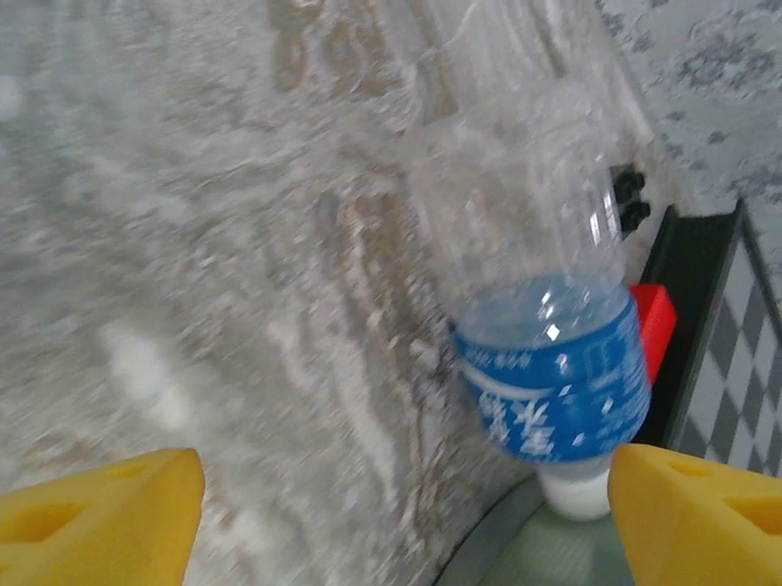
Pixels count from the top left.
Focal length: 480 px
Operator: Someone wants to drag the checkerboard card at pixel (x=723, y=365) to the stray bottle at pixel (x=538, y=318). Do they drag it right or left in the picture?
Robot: left
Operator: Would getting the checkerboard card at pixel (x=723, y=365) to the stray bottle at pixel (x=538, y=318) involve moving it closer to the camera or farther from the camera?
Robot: closer
